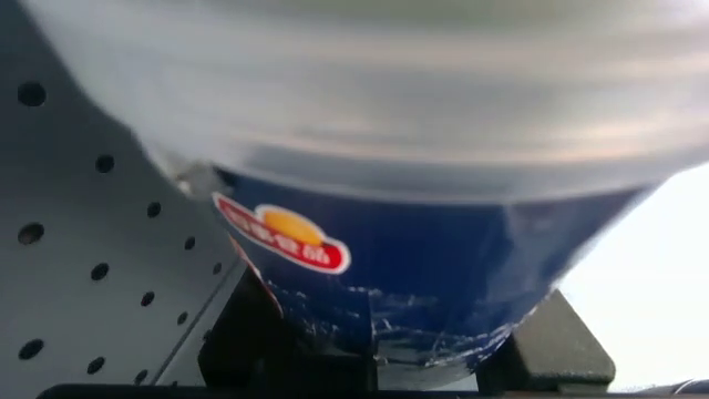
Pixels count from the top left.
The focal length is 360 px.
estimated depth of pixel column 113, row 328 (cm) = 13
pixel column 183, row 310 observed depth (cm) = 16
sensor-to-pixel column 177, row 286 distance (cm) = 15
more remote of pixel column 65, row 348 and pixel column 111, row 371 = pixel column 111, row 371
